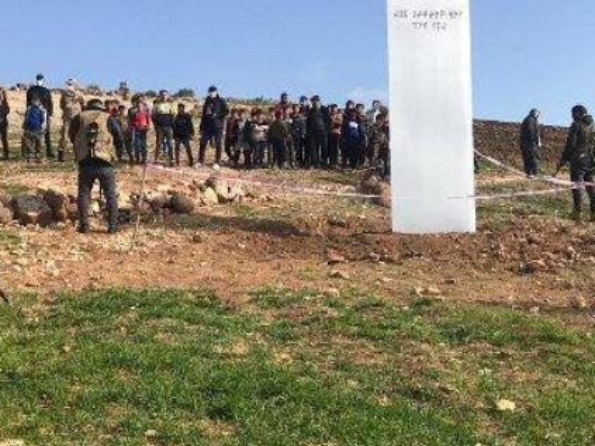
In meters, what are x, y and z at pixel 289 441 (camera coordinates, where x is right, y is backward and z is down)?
(-0.05, -4.49, 1.19)

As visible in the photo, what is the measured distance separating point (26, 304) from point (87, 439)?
10.4 ft

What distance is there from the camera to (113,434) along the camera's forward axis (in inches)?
180

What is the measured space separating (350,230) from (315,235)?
2.11 feet

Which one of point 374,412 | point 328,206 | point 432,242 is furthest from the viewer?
point 328,206

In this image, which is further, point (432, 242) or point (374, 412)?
point (432, 242)

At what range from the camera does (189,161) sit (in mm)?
19632

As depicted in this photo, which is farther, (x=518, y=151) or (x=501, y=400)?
(x=518, y=151)

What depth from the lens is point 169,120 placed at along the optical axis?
61.9 feet

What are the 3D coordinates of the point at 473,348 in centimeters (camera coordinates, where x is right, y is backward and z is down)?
(135, -633, 96)

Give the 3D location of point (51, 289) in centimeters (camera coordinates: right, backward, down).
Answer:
(-239, -801, 64)

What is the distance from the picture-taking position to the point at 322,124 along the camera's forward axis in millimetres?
20020

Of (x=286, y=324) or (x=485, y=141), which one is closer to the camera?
(x=286, y=324)

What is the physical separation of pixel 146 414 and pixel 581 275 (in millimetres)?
5899

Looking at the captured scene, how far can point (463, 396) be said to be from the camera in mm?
5286

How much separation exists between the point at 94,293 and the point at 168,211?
5.01m

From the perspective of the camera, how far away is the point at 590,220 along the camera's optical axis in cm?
1309

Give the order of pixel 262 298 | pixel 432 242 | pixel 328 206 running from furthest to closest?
pixel 328 206 → pixel 432 242 → pixel 262 298

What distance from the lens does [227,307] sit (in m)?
7.40

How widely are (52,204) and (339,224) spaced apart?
4.13m

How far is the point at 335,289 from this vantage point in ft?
26.8

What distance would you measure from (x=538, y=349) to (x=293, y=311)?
6.96ft

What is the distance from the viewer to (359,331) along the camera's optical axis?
6623 mm
